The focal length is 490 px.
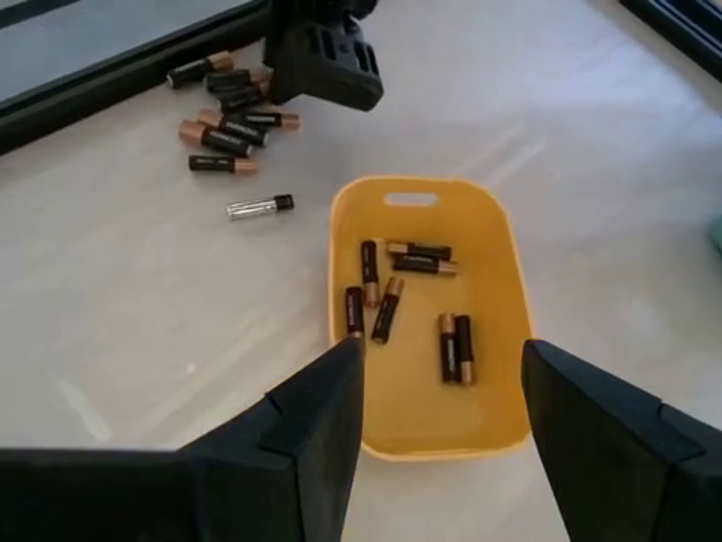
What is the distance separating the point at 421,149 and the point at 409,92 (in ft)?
0.191

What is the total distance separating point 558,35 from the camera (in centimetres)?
45.6

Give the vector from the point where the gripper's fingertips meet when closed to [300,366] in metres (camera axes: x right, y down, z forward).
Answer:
(-0.051, 0.036, 0.180)

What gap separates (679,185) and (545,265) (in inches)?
6.26

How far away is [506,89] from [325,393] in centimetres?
40.0

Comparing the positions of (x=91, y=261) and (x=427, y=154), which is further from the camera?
(x=427, y=154)

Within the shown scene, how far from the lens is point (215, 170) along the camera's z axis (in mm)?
336

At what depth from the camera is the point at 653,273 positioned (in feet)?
1.149

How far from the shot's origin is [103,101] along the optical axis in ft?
1.133

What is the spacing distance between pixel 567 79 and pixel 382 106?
0.181m

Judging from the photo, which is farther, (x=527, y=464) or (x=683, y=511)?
(x=527, y=464)

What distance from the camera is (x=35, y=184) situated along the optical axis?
0.317 metres

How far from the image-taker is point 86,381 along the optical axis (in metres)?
0.271

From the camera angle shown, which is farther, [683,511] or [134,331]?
[134,331]

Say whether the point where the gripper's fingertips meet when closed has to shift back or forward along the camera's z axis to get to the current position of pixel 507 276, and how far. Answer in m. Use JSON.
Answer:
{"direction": "forward", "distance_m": 0.166}

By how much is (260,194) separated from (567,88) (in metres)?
0.290

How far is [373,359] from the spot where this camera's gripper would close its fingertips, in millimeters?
187

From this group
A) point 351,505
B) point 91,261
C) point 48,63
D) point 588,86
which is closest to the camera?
point 351,505

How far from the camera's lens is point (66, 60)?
354 millimetres

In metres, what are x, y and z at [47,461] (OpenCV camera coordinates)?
(-0.023, 0.014, 0.037)

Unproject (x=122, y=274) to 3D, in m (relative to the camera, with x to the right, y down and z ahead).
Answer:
(-0.143, 0.002, 0.299)

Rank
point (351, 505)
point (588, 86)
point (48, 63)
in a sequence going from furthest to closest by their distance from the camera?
point (588, 86), point (48, 63), point (351, 505)

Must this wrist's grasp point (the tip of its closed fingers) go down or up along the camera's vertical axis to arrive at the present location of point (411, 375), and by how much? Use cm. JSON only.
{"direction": "down", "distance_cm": 4.3}

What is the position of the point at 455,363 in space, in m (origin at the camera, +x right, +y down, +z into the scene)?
(0.057, 0.056, 0.291)

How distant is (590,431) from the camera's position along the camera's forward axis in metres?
0.073

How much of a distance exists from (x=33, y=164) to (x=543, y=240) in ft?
1.144

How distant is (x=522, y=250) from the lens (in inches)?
13.52
